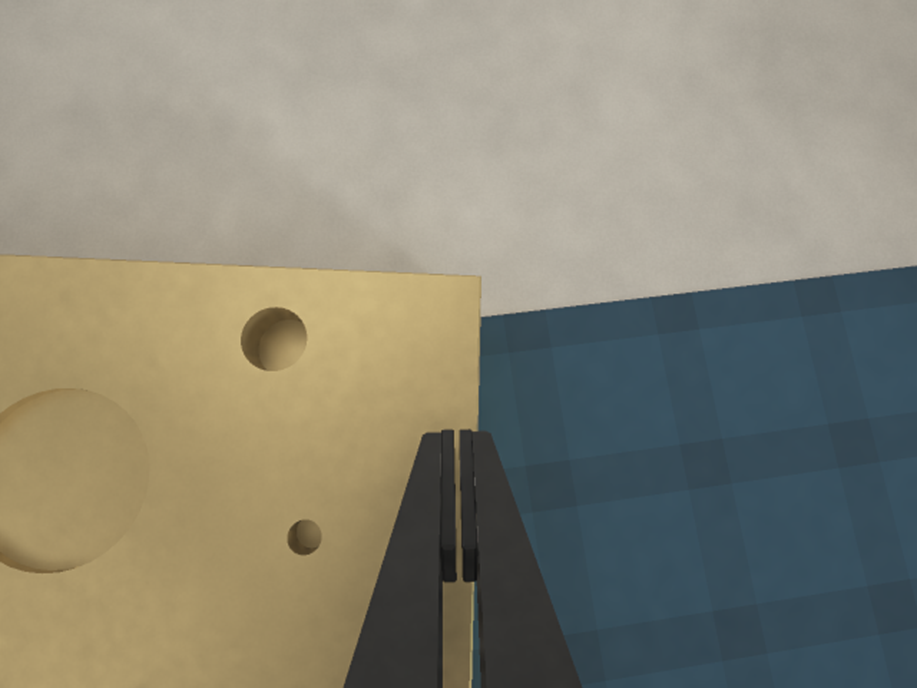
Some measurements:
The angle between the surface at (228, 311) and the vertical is 90 degrees.
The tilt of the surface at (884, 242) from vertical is 90 degrees.
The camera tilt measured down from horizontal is 79 degrees.
